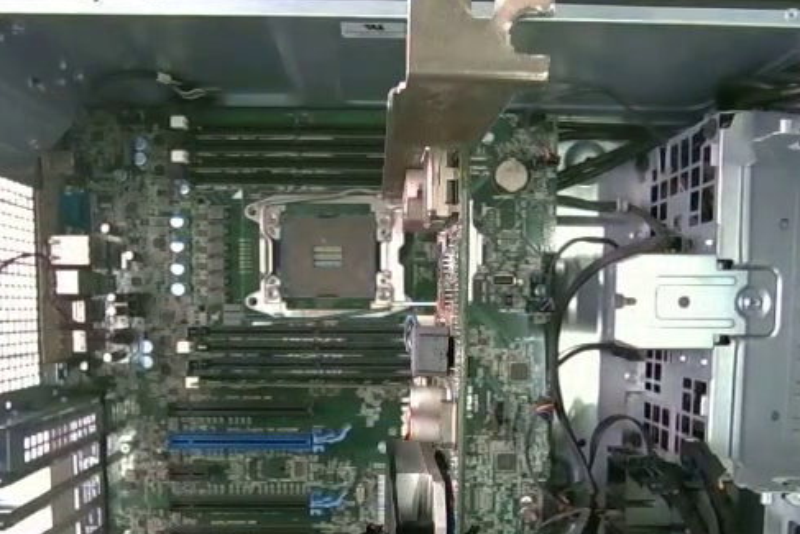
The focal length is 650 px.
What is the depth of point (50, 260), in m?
0.373
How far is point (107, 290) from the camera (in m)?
0.404
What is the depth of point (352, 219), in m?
0.402
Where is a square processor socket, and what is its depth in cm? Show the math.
Location: (329, 250)
Opposite edges: (278, 255), (376, 257)
Size in the image = √((376 - 278)² + (257 - 255)²) = 98 px
Real size ≈ 6.1 cm
Depth = focal length · real size / size in the image = 650 · 6.1 / 98 = 40.5 cm
